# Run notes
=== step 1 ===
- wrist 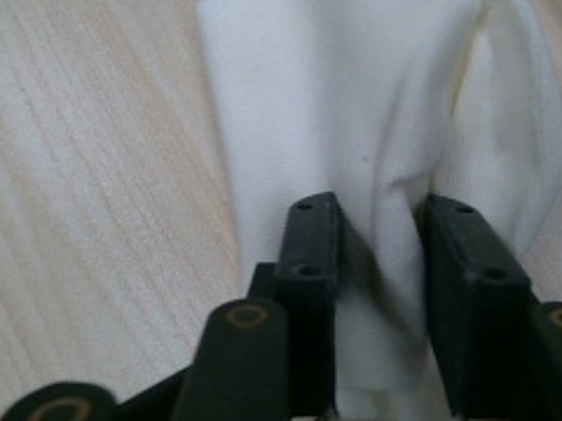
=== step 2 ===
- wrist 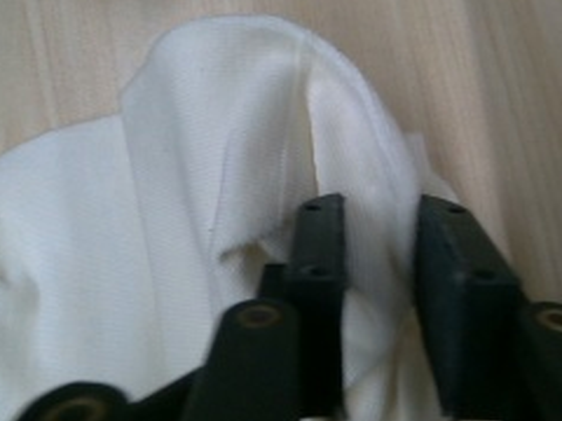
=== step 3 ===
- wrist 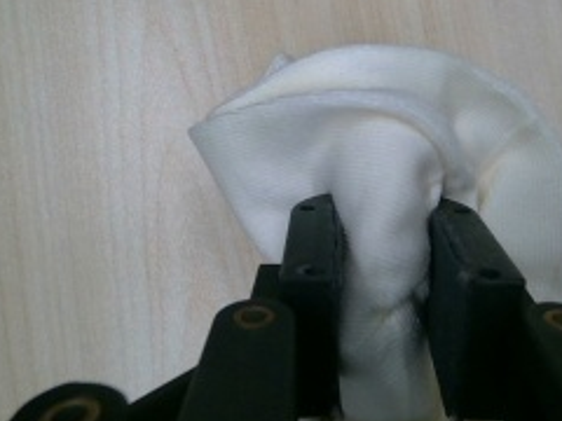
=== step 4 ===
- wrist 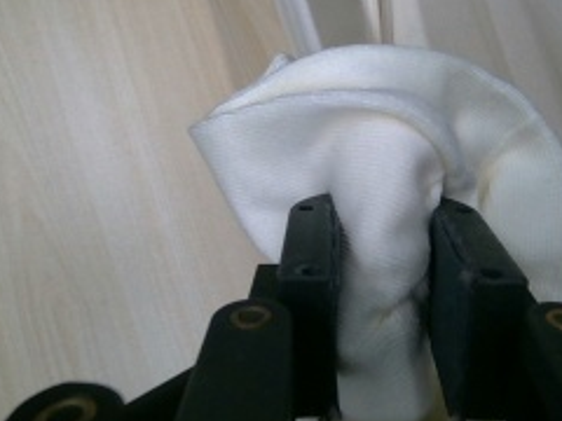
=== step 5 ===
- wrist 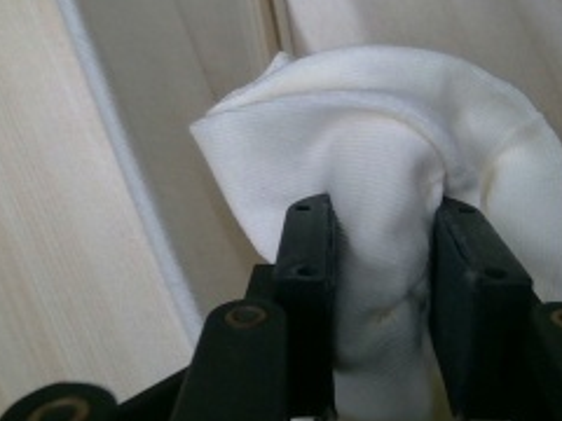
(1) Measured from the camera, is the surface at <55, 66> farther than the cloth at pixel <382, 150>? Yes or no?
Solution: yes
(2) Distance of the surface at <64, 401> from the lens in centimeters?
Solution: 6.0 centimeters
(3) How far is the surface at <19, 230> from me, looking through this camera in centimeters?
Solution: 22.6 centimeters
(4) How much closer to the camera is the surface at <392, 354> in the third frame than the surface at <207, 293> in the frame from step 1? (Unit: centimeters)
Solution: 2.6 centimeters
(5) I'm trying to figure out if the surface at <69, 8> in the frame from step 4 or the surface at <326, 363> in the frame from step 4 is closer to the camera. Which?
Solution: the surface at <326, 363> in the frame from step 4
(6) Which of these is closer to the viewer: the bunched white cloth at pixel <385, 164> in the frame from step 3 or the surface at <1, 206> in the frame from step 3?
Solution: the bunched white cloth at pixel <385, 164> in the frame from step 3
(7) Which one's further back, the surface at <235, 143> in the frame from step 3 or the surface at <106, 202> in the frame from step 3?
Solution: the surface at <106, 202> in the frame from step 3
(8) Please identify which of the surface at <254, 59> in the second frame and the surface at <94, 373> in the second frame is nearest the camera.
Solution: the surface at <254, 59> in the second frame
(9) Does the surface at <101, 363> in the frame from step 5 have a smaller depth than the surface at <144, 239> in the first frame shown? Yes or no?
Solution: no
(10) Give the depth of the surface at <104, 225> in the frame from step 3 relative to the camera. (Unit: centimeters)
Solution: 15.3 centimeters
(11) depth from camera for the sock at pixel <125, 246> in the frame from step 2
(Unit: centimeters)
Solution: 14.7 centimeters
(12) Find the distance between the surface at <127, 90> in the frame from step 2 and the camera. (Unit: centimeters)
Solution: 14.7 centimeters
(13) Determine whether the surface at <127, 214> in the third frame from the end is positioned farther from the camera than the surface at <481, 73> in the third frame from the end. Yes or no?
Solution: yes
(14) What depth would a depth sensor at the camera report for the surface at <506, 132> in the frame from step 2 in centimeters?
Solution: 12.2 centimeters
